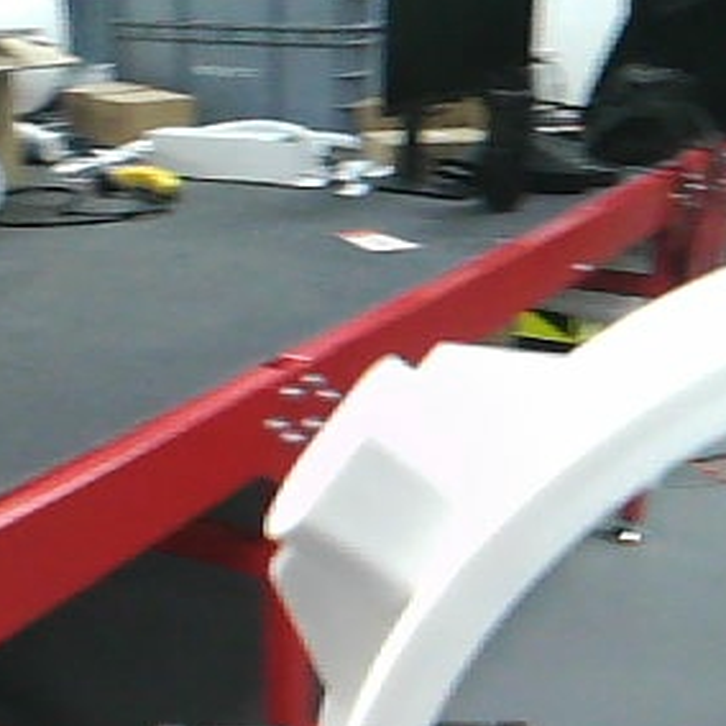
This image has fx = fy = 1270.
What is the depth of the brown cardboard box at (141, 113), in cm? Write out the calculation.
Actual span ≈ 24.7 cm
Edge pixels: (65, 113), (195, 113)
Apparent span = 195 − 65 = 130 px
Distance = focal length × actual span / apparent span = 1270 × 24.7 / 130 = 241.3 cm
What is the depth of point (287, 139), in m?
2.133
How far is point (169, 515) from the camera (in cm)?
113.9
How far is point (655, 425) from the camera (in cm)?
9.8
